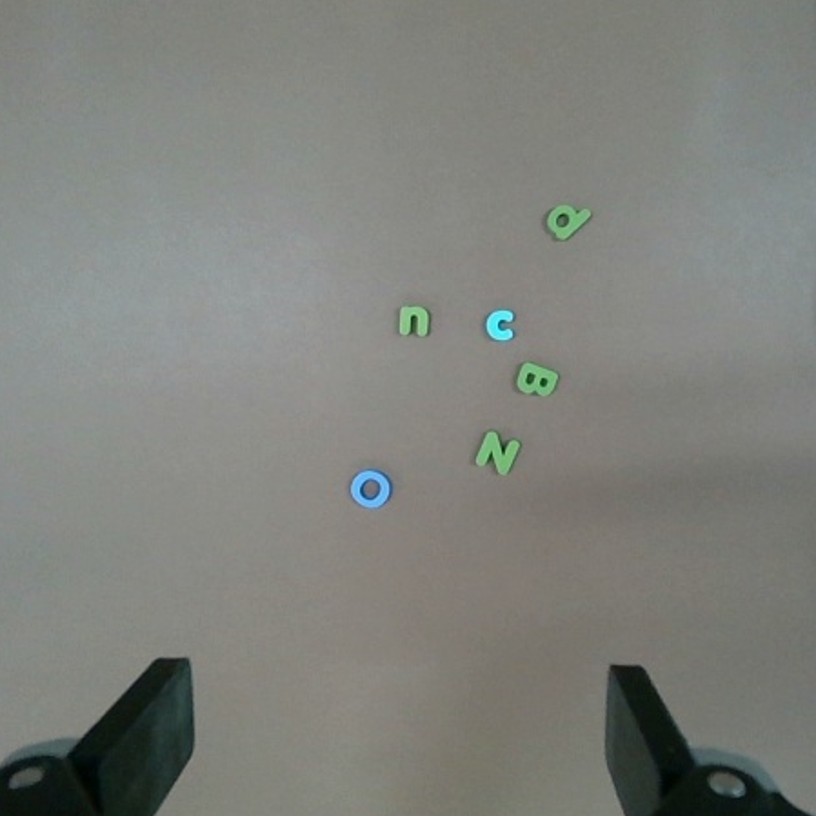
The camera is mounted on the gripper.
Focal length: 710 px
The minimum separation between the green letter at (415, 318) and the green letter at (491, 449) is 98 mm.
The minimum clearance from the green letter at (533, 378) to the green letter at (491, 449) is 40 mm.
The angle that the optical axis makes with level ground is 83°.
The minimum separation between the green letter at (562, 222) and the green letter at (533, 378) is 102 mm.
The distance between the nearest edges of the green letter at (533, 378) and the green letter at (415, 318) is 83 mm.
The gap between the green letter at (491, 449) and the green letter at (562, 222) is 166 mm.
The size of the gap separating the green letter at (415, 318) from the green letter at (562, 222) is 120 mm.
